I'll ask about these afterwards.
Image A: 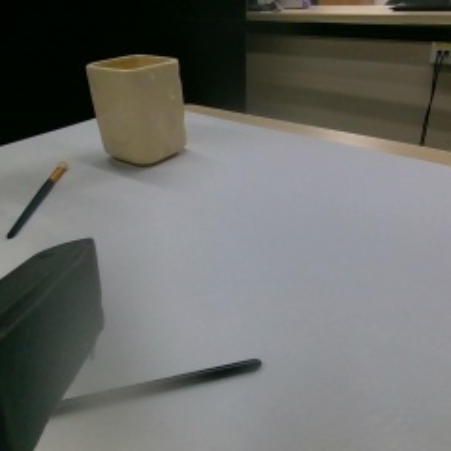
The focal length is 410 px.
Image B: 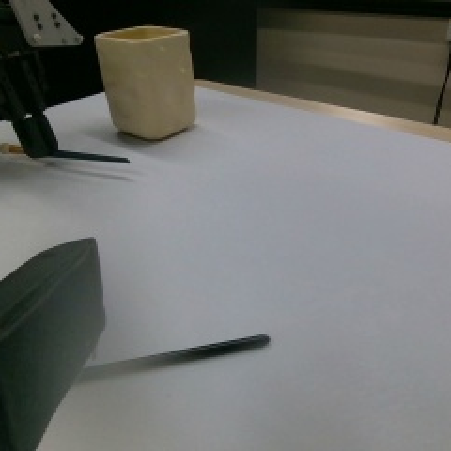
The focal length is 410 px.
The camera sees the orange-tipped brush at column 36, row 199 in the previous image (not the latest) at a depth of 40.8 centimetres.
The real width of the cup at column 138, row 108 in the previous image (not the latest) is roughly 10.1 centimetres.
